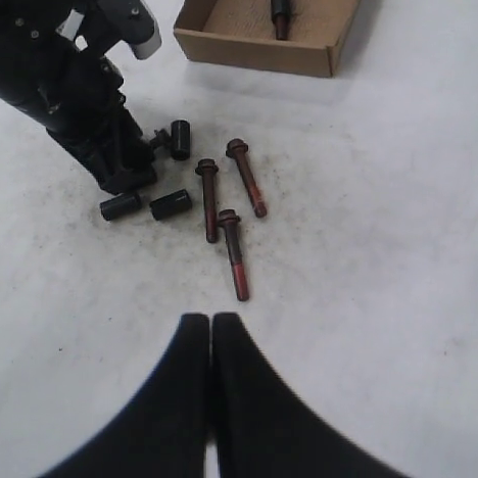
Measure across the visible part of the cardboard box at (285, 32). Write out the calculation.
Real size ≈ 15.9 cm
Edge pixels: (174, 32), (347, 32)
Apparent size = 347 − 174 = 173 px
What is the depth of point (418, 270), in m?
0.36
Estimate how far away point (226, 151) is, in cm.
43.9
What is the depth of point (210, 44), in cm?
46.9
